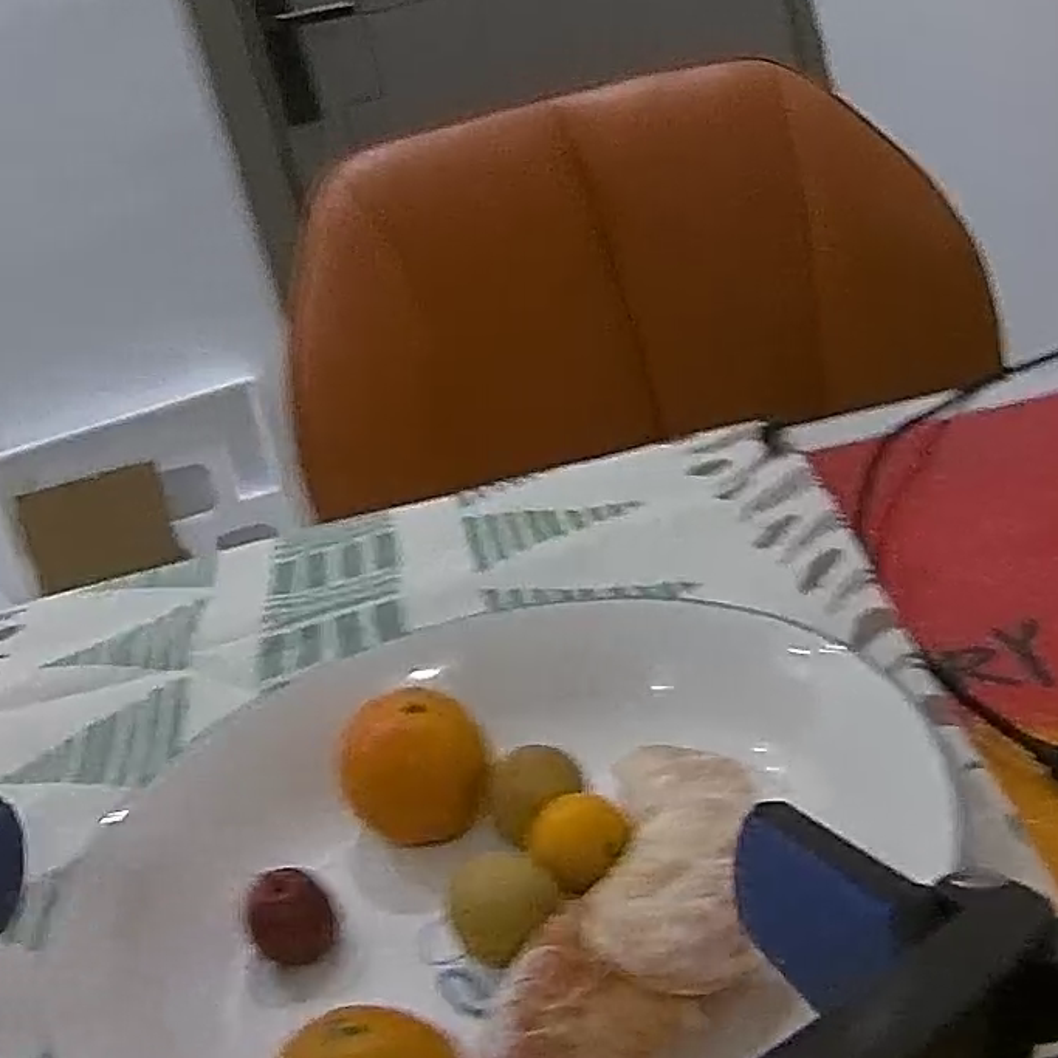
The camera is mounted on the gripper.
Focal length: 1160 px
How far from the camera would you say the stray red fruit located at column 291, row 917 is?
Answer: 27 cm
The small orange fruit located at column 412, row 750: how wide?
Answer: 4 cm
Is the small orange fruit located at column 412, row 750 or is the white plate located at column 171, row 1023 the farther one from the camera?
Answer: the small orange fruit
